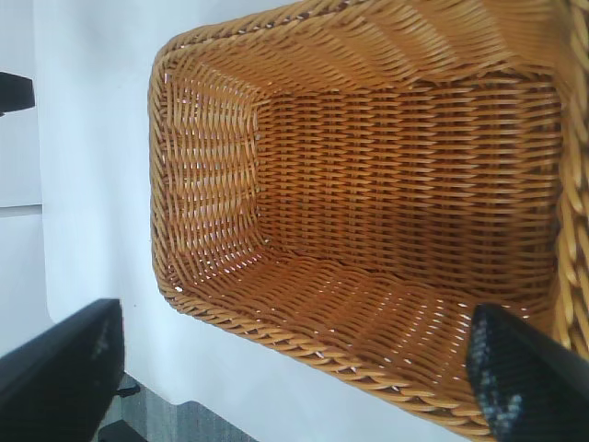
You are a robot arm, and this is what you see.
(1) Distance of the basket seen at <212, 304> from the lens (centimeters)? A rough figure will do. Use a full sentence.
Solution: In camera coordinates, the basket seen at <212, 304> has a depth of 31 centimeters.
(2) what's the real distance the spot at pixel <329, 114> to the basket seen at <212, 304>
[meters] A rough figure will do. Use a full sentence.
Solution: The spot at pixel <329, 114> and the basket seen at <212, 304> are 0.15 meters apart.
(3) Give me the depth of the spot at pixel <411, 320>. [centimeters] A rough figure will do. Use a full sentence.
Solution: The distance from the camera to the spot at pixel <411, 320> is 26 centimeters.
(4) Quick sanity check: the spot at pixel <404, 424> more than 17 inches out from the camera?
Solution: No
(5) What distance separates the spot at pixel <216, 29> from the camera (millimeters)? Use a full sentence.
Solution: Seen from the camera, the spot at pixel <216, 29> lies at a depth of 284 millimeters.
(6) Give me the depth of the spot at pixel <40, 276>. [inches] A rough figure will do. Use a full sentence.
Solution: Seen from the camera, the spot at pixel <40, 276> lies at a depth of 33 inches.
